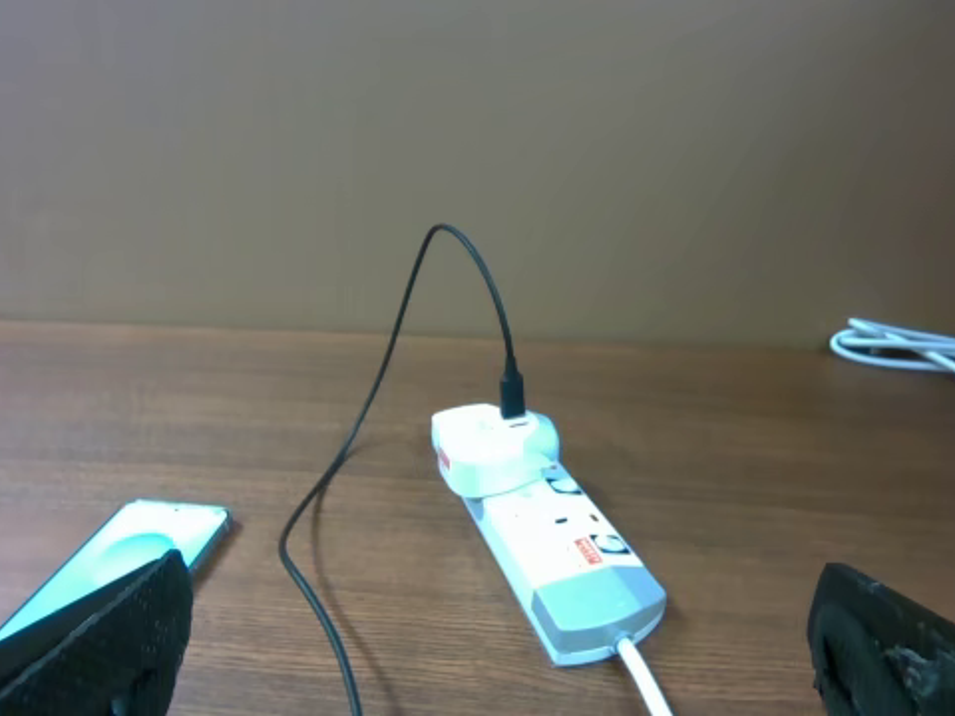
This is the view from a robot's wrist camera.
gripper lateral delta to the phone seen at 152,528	201 millimetres left
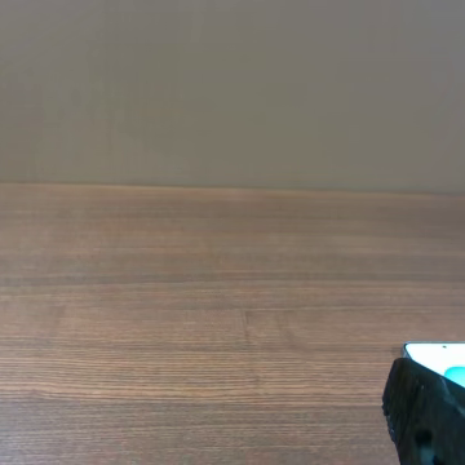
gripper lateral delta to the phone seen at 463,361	225 millimetres right
